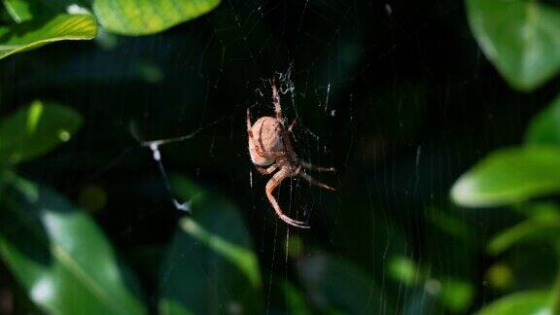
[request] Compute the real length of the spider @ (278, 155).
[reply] 39 millimeters
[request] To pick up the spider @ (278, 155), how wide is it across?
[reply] 21 millimeters
